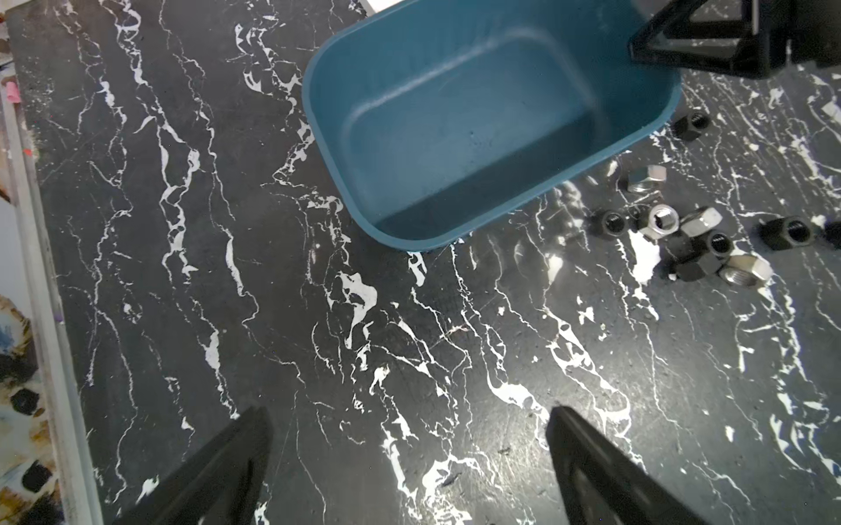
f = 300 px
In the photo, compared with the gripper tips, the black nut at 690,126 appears higher.
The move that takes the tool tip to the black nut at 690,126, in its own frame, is 23.6 cm right, 6.6 cm up and 20.5 cm forward.
